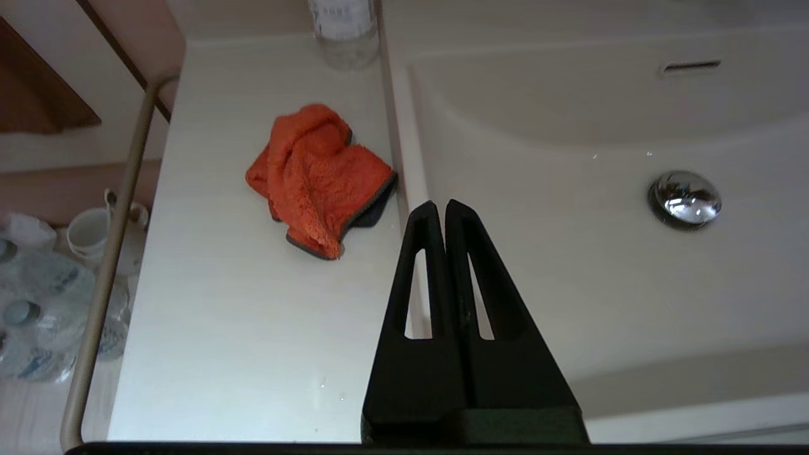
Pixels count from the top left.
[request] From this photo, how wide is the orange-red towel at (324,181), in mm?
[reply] Maybe 102 mm.
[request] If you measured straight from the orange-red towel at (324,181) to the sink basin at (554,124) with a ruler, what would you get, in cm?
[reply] Somewhere around 26.9 cm.
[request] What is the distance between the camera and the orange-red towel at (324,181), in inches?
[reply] The camera is 12.9 in from the orange-red towel at (324,181).
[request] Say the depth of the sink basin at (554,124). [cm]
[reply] Close to 45.1 cm.
